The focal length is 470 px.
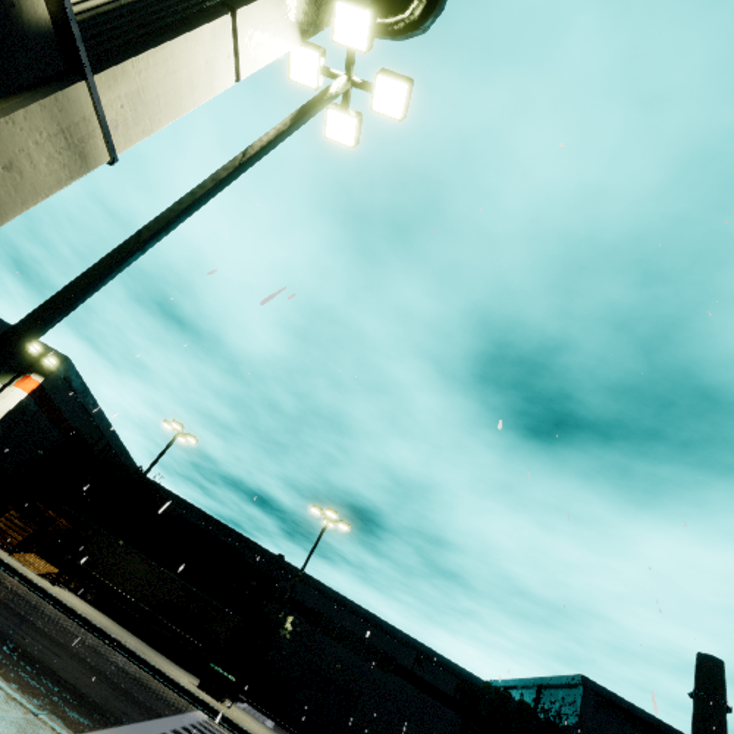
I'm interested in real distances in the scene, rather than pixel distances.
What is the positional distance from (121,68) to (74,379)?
3506 cm

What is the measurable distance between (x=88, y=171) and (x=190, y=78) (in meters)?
1.89

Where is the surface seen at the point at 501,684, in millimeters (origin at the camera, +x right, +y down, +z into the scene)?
(16754, 39886, 62819)

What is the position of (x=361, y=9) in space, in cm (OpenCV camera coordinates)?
(-10, -586, 733)

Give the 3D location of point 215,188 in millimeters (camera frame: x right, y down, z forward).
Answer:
(-2054, -2415, 6082)

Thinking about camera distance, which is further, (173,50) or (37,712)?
(37,712)

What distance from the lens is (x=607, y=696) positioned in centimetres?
4614

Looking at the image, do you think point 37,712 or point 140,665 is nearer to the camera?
point 37,712

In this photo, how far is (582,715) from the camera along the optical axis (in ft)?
149

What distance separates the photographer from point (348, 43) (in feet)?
25.6

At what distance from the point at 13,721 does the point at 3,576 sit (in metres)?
17.3

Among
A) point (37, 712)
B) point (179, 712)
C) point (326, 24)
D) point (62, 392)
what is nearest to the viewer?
point (37, 712)

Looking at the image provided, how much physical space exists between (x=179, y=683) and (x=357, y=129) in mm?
20938

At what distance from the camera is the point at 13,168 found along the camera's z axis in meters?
4.30

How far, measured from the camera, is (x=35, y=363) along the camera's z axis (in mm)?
32110

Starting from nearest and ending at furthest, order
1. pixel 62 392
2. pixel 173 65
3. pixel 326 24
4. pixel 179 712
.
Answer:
1. pixel 173 65
2. pixel 326 24
3. pixel 179 712
4. pixel 62 392

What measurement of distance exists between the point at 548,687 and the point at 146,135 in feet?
209

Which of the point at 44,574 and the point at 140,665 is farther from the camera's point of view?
the point at 44,574

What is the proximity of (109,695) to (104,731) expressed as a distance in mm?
3377

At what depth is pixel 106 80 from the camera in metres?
4.73

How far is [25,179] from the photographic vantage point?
14.6 ft

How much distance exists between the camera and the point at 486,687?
148 ft

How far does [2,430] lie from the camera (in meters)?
30.4
